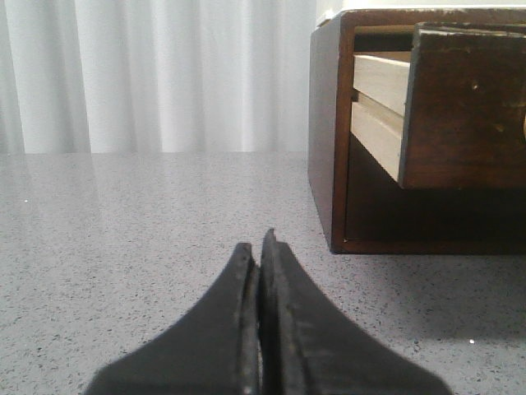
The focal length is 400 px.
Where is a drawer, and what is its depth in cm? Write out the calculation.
Pixel: (439, 109)
Edges: (438, 23), (438, 188)
Size in the image = 188 - 23 = 165 px
Real size ≈ 7.8 cm
Depth = focal length · real size / size in the image = 400 · 7.8 / 165 = 18.9 cm
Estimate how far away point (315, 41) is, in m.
0.494
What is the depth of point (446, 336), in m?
0.263
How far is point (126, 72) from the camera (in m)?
0.740
